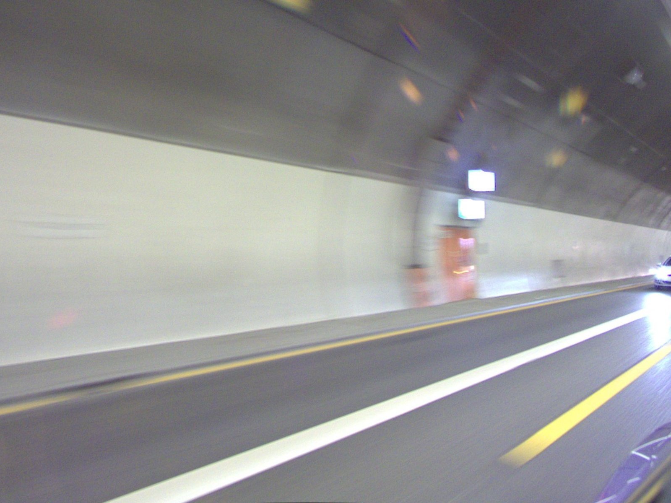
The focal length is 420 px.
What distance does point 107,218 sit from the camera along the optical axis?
19.3 ft

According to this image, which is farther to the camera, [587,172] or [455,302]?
[587,172]

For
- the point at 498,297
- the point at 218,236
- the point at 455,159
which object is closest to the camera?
the point at 218,236

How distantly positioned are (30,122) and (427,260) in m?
9.15

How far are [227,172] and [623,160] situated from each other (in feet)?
58.9

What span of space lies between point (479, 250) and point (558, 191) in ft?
17.6

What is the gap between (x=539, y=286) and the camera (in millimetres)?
15999

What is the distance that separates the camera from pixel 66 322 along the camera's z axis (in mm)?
5406

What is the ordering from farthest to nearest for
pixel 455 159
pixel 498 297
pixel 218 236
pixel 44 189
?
pixel 498 297 → pixel 455 159 → pixel 218 236 → pixel 44 189

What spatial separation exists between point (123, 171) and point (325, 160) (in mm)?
3850

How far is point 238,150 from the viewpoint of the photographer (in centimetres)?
706

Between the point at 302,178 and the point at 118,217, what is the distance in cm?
349

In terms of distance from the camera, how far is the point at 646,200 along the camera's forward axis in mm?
24062

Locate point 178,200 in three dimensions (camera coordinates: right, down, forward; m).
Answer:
(-2.54, -0.80, 6.59)

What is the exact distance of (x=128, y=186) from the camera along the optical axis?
238 inches

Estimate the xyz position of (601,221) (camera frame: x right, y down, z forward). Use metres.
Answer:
(12.83, -1.41, 20.97)

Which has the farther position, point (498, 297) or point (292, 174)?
point (498, 297)

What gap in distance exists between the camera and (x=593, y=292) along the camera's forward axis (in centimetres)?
1534

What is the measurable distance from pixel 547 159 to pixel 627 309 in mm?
5411

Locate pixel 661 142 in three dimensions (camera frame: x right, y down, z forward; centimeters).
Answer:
(1395, -452, 1872)

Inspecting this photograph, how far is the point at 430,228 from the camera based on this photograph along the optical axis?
37.6 ft

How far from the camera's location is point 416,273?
35.7 feet

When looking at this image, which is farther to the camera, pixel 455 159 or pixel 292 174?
pixel 455 159
